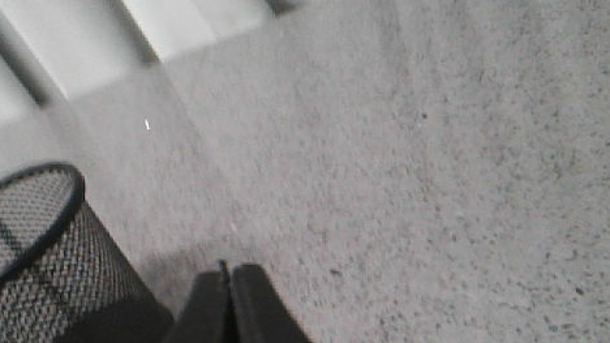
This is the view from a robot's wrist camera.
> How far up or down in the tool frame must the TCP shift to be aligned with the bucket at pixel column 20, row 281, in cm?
6.1 cm down.
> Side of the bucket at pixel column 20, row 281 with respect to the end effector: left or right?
Left.
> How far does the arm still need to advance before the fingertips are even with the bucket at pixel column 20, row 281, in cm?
10.8 cm.
